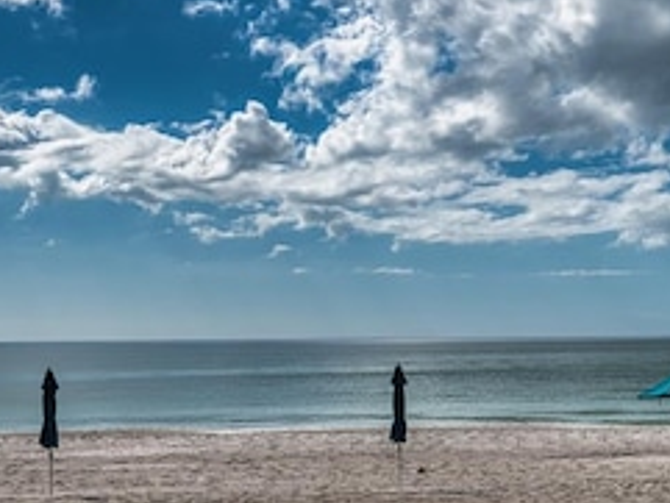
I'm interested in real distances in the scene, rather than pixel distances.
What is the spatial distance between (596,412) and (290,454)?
19163 millimetres

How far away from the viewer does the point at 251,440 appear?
3079cm

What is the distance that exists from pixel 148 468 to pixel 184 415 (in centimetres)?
2416

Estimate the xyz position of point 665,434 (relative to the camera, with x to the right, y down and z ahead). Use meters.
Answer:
(9.46, 5.27, 28.87)

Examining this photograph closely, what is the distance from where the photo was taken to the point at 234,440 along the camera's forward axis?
3096 cm

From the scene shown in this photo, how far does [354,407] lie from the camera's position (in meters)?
51.0

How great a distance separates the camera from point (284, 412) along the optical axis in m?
47.7

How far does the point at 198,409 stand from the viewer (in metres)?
51.2

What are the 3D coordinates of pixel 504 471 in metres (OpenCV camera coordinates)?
(3.44, 4.49, 20.93)

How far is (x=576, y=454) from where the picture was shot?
24209 mm

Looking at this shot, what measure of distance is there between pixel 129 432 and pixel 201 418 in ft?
33.2

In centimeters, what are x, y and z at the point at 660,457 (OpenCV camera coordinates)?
(736, 468, 2284)

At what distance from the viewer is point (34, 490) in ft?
65.8

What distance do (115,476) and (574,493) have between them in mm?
9764

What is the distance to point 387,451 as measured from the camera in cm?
2582

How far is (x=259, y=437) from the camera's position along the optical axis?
3172 centimetres

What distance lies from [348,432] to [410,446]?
224 inches

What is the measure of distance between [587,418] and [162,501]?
23915 millimetres
